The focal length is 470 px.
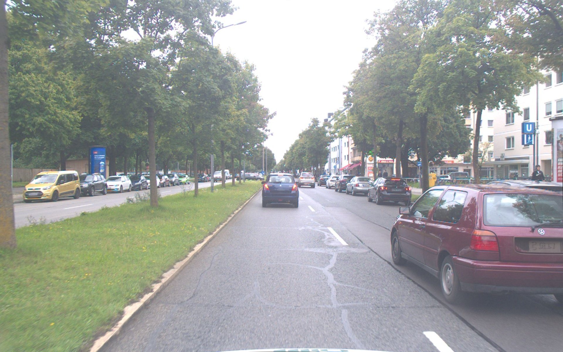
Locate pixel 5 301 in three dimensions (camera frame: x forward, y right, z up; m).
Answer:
(4.87, -2.89, -1.26)

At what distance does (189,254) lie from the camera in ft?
26.5

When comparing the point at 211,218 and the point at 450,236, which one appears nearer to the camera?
the point at 450,236

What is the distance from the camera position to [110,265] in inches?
259

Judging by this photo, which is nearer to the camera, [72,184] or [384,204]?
[384,204]

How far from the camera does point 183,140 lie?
22466 mm

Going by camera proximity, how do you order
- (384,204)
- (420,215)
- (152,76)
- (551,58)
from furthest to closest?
(384,204) > (551,58) > (152,76) > (420,215)

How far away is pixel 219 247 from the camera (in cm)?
967

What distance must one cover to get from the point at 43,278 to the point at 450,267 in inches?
201

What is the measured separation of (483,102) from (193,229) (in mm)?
14009

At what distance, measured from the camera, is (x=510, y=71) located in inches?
725

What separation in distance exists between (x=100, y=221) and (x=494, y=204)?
10901mm

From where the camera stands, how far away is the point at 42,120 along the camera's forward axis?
3540cm

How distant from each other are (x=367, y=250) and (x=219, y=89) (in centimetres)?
891

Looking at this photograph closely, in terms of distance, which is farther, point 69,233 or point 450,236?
point 69,233

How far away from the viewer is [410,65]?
24092 mm

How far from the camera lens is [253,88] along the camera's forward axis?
34.2m

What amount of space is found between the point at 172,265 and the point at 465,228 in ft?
13.7

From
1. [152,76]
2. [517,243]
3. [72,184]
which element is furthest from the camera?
[72,184]

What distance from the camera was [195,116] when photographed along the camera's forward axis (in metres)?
16.6

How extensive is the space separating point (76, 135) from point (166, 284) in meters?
46.3

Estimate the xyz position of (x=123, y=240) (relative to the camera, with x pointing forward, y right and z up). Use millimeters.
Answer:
(9012, -3103, -1231)

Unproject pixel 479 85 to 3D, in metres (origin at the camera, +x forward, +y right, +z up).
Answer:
(19.75, 8.09, 3.47)
